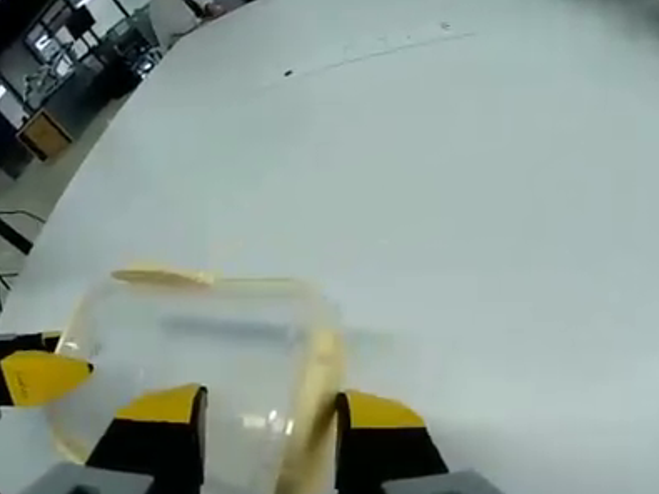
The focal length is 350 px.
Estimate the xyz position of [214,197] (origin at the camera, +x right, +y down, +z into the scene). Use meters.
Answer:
(-0.106, -0.045, 0.310)

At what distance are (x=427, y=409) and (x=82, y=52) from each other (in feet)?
17.147

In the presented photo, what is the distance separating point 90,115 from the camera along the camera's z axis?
3421 mm

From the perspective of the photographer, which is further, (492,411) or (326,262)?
(326,262)

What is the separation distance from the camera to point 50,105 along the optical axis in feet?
9.484

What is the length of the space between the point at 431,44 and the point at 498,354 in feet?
1.022

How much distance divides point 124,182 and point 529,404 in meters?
0.497

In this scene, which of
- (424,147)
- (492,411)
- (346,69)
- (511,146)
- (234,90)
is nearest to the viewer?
(492,411)

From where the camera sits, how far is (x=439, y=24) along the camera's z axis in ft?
1.110

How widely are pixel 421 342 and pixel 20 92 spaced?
240.73 inches

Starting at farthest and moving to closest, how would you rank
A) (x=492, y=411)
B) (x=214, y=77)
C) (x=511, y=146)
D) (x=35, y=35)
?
(x=35, y=35), (x=214, y=77), (x=511, y=146), (x=492, y=411)

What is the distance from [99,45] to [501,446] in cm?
505.1

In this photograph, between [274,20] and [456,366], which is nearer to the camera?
[456,366]

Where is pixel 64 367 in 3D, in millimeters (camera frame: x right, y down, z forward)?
(-125, 64, 128)

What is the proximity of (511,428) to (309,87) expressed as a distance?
0.357 metres

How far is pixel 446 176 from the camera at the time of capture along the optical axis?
228 mm

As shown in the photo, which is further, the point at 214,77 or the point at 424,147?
the point at 214,77

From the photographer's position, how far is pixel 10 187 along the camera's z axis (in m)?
3.514

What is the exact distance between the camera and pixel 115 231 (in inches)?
13.87

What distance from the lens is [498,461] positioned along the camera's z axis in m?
0.129

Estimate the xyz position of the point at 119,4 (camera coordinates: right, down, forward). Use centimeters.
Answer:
(-275.8, -336.7, 332.5)

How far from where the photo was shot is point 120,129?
1.845ft

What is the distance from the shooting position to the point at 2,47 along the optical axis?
9.460 feet
